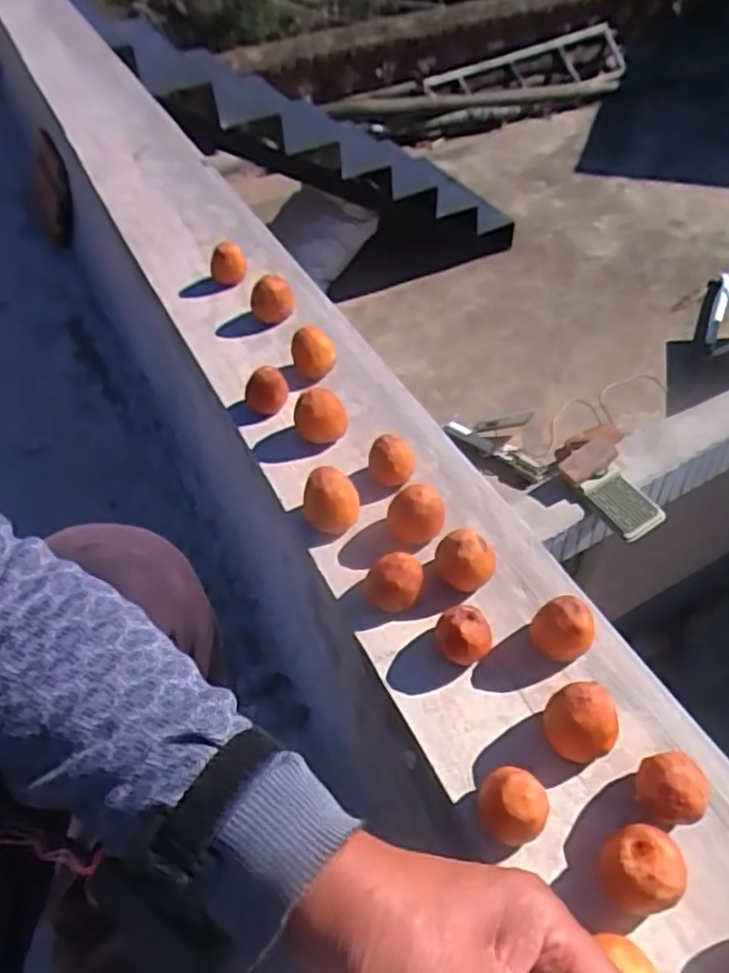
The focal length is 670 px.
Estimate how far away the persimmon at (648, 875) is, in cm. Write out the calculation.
Opposite edges: (642, 823), (642, 916)
True size ≈ 6.0 cm
Size in the image = 916 - 823 = 93 px
Distance = focal length * true size / size in the image = 670 * 6.0 / 93 = 43.2 cm
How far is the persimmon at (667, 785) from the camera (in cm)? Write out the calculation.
Opposite edges: (669, 751), (669, 829)
True size ≈ 5.4 cm
Size in the image = 829 - 751 = 78 px
Distance = focal length * true size / size in the image = 670 * 5.4 / 78 = 46.4 cm
